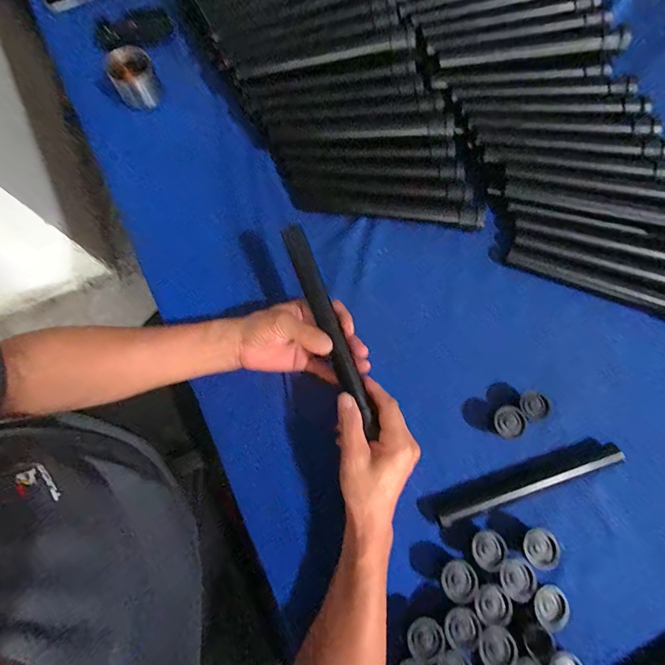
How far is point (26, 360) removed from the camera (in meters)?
0.344

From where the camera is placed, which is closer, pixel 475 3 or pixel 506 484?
pixel 506 484

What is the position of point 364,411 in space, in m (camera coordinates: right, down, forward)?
(0.033, 0.082, 0.376)

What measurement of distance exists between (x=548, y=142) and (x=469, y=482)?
18.39 inches

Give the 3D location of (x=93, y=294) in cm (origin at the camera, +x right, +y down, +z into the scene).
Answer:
(-76.9, -12.2, 117.4)

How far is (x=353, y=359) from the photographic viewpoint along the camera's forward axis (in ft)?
1.307

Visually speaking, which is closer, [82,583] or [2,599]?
[2,599]

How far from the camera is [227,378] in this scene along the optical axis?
0.434m

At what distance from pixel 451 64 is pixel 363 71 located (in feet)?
0.433

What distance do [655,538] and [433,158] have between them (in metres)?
0.526

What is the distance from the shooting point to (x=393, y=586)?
1.262 feet

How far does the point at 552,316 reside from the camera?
48.0 cm

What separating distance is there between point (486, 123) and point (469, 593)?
0.581 m

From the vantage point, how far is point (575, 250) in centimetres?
48.0

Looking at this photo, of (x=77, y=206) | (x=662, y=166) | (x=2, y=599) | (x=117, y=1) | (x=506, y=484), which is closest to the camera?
(x=2, y=599)

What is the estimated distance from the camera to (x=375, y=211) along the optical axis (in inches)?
20.02

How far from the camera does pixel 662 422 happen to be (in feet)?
1.458

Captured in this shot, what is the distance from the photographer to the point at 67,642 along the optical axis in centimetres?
20.9

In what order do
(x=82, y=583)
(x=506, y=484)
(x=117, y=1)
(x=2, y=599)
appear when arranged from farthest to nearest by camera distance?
(x=117, y=1)
(x=506, y=484)
(x=82, y=583)
(x=2, y=599)

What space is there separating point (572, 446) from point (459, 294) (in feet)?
0.736

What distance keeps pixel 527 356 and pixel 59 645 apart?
0.505 metres

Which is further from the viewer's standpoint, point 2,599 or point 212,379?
point 212,379

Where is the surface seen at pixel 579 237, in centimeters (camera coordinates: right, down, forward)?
(32.6, -12.5, 47.9)
